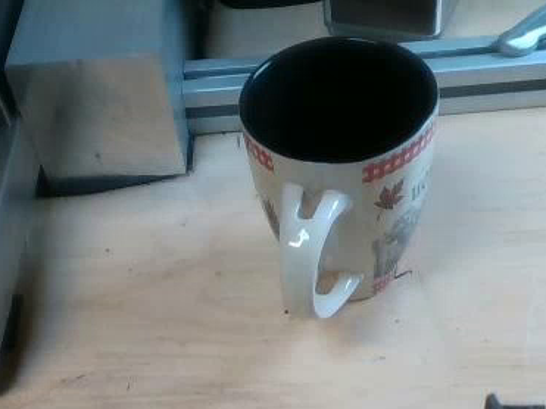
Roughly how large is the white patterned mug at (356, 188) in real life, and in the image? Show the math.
Physical size ≈ 11.7 cm
Edges: (325, 39), (378, 291)
Apparent size = √((378 − 325)² + (291 − 39)²) = 258 px
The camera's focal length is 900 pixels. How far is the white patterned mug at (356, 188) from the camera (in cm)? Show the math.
Distance = focal length × physical size ÷ apparent size = 900 × 11.7 ÷ 258 = 40.8 cm
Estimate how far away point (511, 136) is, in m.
0.50
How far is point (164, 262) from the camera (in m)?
0.46
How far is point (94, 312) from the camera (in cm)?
44.7
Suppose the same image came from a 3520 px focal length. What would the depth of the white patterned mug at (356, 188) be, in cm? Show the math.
Distance = focal length × physical size ÷ apparent size = 3520 × 11.7 ÷ 258 = 159.6 cm
